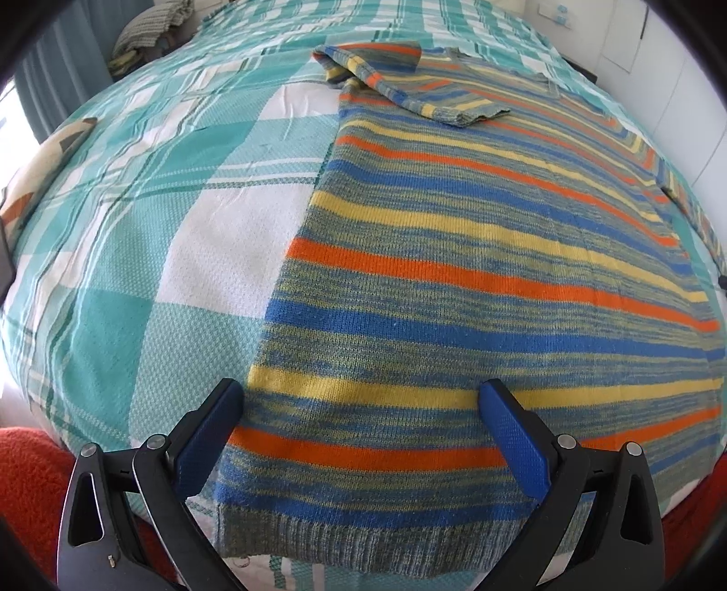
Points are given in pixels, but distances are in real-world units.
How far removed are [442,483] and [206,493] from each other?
97 millimetres

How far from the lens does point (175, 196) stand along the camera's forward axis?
0.15m

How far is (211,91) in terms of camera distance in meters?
0.23

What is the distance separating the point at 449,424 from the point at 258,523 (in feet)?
0.27

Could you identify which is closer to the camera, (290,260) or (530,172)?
(290,260)

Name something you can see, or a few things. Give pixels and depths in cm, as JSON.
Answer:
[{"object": "striped sweater", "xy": [477, 273], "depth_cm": 11.8}, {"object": "bed", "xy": [136, 227], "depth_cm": 13.9}]

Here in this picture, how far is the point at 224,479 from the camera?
8.5 cm

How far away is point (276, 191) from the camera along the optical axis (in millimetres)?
143

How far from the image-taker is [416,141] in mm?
161

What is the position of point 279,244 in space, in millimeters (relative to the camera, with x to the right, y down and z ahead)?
(-38, -26, 127)

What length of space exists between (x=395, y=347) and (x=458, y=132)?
16.8cm

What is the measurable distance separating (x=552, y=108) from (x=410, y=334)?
34.5 centimetres

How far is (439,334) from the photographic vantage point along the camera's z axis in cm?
10.7

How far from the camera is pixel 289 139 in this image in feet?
0.56

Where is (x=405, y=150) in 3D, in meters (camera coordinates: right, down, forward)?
(0.029, -0.094, 0.156)

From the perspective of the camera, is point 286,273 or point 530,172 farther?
point 530,172

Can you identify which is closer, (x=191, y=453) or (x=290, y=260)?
(x=191, y=453)

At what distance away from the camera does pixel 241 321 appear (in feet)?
0.37
